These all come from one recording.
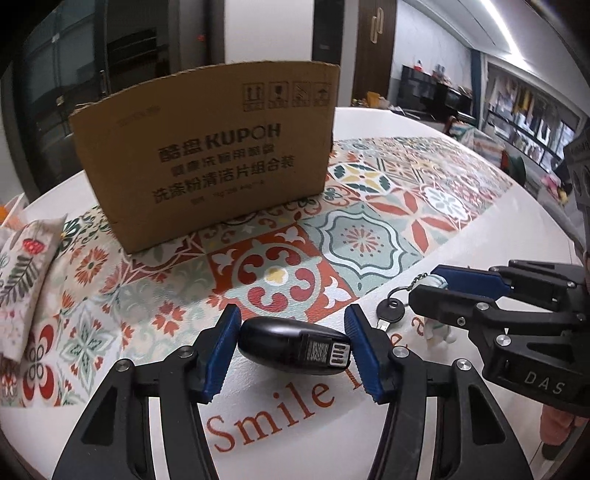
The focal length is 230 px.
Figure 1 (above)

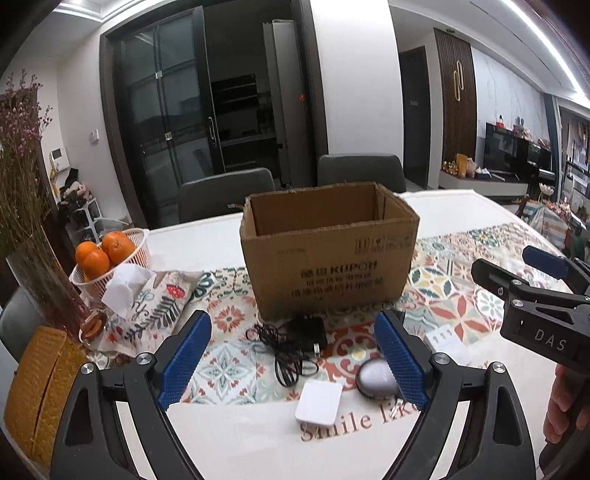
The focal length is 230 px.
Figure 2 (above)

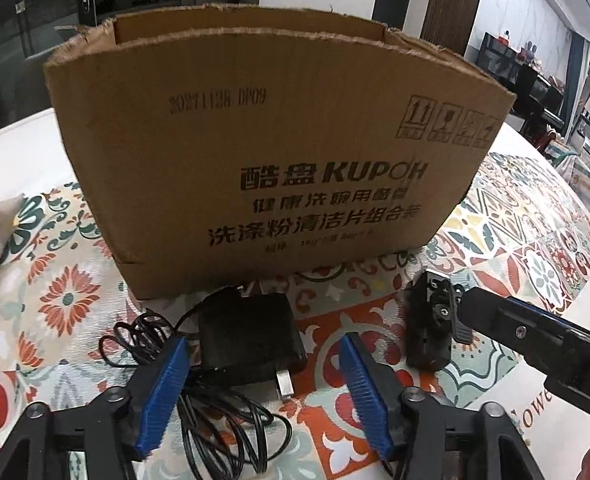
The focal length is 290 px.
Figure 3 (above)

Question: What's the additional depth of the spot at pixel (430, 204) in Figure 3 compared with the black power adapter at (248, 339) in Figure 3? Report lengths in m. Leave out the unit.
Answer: 0.043

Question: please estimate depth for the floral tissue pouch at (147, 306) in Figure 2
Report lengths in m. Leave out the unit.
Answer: 0.300

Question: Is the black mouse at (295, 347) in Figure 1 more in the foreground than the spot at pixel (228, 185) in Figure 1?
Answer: Yes

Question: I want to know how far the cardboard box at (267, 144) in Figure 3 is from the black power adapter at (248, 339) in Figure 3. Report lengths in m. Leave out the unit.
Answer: 0.092

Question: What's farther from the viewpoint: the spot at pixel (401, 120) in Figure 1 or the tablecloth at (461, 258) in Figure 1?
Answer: spot at pixel (401, 120) in Figure 1

